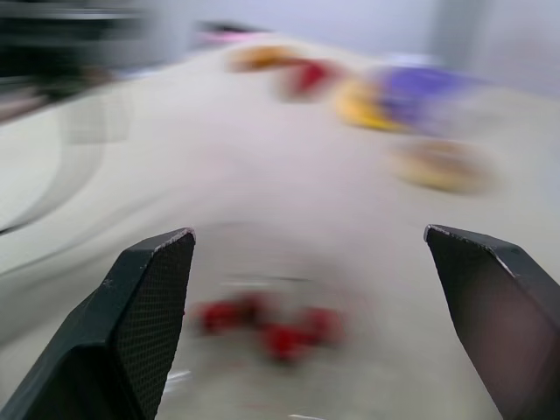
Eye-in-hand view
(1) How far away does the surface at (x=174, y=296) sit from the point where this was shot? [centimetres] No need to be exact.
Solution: 8cm
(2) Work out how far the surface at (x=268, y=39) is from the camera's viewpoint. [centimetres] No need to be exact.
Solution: 87cm
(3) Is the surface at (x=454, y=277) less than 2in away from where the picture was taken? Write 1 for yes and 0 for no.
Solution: 0
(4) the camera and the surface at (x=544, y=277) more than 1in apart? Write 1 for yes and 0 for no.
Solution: 1
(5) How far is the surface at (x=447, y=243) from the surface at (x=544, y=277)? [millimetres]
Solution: 27mm
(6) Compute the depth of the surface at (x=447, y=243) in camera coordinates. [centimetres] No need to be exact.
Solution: 9cm
